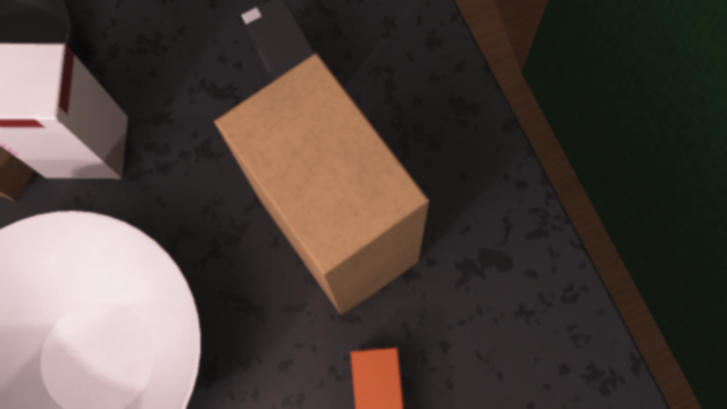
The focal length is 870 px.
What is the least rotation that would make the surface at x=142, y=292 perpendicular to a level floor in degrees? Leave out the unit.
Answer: 37
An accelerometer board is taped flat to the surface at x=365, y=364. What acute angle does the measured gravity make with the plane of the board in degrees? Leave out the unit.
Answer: 90
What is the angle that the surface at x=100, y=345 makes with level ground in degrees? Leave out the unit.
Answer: 0
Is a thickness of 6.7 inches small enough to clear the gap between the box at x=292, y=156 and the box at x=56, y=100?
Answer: Nope
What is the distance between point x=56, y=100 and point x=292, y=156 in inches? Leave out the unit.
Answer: 4.7
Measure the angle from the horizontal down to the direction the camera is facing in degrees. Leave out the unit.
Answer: 76
